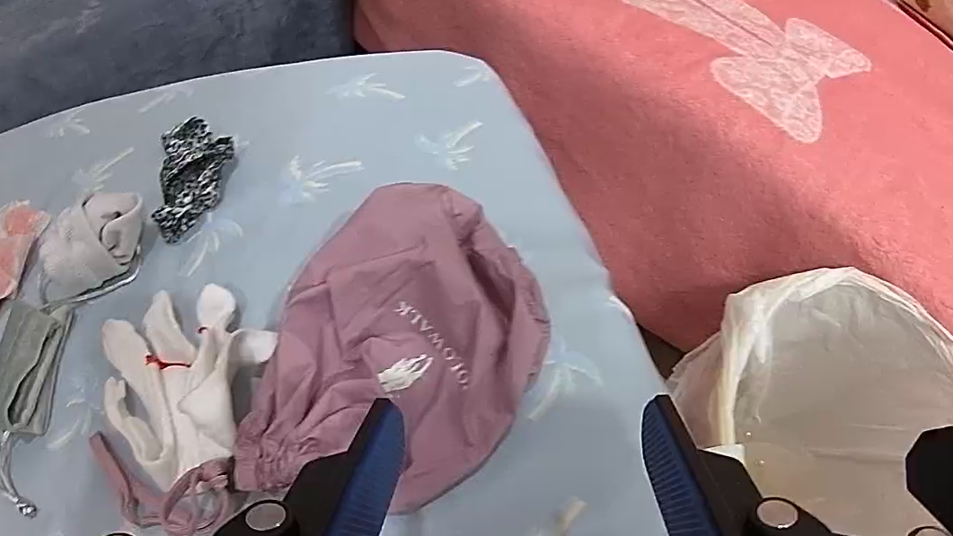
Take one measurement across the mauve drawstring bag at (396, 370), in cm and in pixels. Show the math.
Physical size ~ 11.4 cm
Edge pixels: (282, 313), (509, 428)
Size in pixels = sqrt((509 - 282)**2 + (428 - 313)**2) = 254 px
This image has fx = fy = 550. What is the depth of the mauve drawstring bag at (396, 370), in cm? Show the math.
Depth = focal length * physical size / size in pixels = 550 * 11.4 / 254 = 24.7 cm
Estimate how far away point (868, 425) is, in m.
0.39
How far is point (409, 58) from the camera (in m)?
0.42
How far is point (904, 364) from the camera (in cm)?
35.3
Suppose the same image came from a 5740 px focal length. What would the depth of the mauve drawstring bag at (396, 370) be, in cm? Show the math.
Depth = focal length * physical size / size in pixels = 5740 * 11.4 / 254 = 257.6 cm
